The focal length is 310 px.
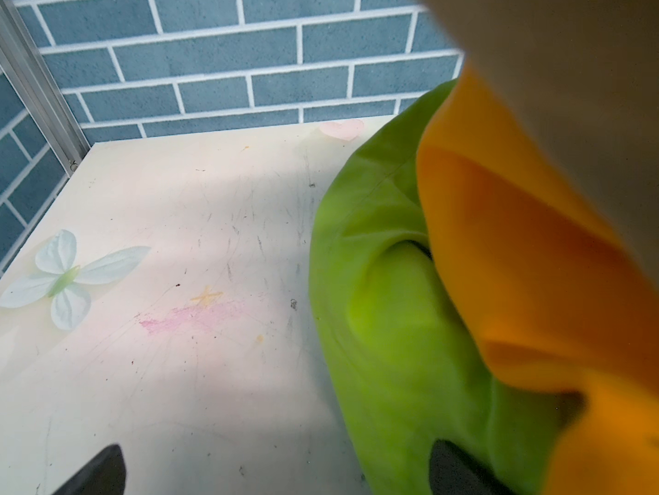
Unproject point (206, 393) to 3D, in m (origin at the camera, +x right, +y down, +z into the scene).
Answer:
(-0.073, 0.081, 0.169)

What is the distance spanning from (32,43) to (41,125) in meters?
0.08

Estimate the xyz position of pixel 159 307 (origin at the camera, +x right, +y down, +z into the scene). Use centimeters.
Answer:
(-12.4, 4.1, 20.6)

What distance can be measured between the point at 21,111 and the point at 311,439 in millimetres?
454

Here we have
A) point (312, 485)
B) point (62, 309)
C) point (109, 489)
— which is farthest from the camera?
point (62, 309)

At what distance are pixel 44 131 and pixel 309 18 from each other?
0.34 m

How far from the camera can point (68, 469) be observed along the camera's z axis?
0.14 metres

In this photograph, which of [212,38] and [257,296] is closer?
[257,296]

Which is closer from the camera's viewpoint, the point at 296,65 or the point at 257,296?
the point at 257,296

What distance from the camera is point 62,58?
0.34 meters

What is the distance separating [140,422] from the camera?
154mm

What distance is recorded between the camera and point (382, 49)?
391mm

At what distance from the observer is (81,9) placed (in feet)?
1.02

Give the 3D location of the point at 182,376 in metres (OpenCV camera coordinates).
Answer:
(-0.091, 0.074, 0.174)

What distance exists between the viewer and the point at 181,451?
14.7 centimetres

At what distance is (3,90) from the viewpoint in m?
0.30

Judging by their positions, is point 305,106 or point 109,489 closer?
point 109,489

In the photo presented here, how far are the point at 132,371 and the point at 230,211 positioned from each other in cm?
15.1

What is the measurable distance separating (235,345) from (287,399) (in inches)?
1.85

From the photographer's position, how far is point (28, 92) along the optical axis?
0.32m

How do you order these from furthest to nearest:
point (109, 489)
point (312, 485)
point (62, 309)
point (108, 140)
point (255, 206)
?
point (108, 140) → point (255, 206) → point (62, 309) → point (312, 485) → point (109, 489)

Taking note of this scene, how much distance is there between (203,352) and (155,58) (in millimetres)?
341

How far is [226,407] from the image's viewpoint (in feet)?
0.54
